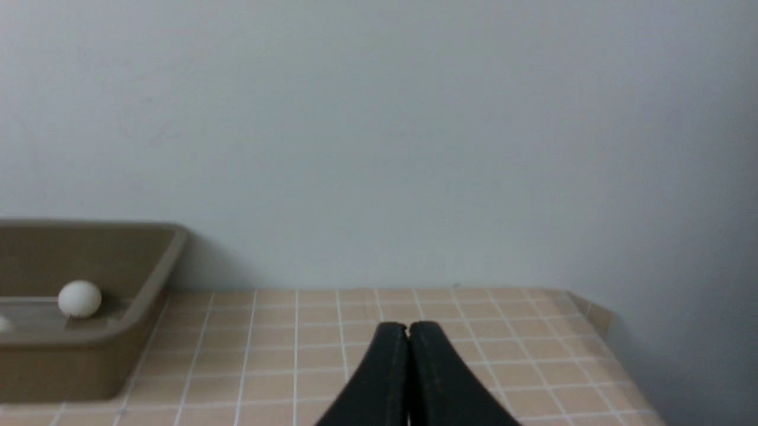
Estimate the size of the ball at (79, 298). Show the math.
Actual span ~ 3.9 cm
Edges: (79, 280), (79, 318)
Span in pixels = 318 - 280 = 38 px
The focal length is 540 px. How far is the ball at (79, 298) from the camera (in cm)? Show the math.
Depth = focal length * actual span / span in pixels = 540 * 3.9 / 38 = 55.4 cm
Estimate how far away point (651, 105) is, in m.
0.621
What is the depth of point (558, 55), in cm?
58.3
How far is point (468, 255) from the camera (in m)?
0.674
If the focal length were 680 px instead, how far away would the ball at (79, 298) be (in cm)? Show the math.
Depth = focal length * actual span / span in pixels = 680 * 3.9 / 38 = 69.8 cm
